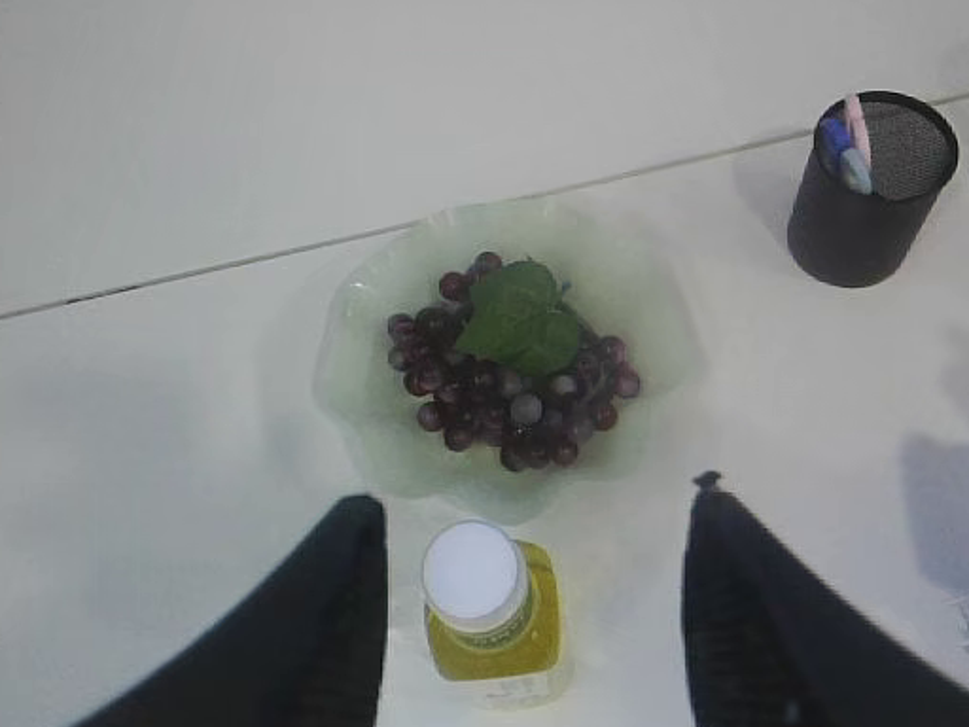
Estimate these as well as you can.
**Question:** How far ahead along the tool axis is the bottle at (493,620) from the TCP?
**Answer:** 19cm

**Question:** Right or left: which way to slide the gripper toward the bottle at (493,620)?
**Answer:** left

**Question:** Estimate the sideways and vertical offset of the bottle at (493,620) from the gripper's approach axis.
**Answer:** left: 1cm / down: 16cm

